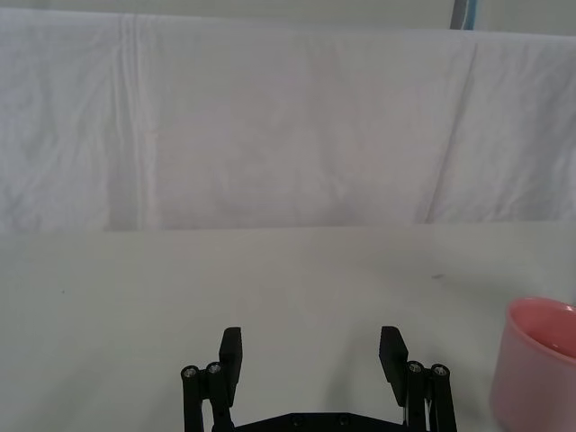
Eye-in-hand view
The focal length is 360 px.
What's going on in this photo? An open black gripper reaches over a pale table with a pink cup partly in view at the right and a white cloth hanging in the background.
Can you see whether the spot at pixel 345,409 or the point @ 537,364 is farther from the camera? The spot at pixel 345,409
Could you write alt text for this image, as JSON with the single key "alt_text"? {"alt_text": "Open black gripper above a pale table, with a pink cup at the right edge and a white cloth behind"}
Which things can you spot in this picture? I can spot a pink cup, a black two-fingered gripper, a pale tabletop and a white cloth hanging behind it.
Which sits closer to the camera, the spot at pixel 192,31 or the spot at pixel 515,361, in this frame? The spot at pixel 515,361
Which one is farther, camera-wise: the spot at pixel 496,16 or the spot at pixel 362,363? The spot at pixel 496,16
